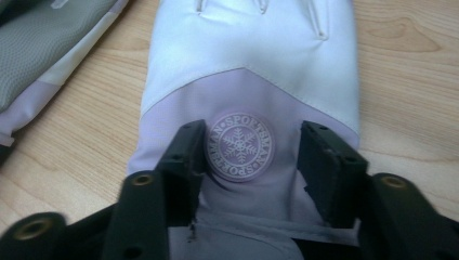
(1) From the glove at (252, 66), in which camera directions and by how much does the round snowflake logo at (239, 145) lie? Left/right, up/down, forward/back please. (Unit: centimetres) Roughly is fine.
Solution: left 1, then down 3, then back 2
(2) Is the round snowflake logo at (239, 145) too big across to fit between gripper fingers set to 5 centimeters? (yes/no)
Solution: No
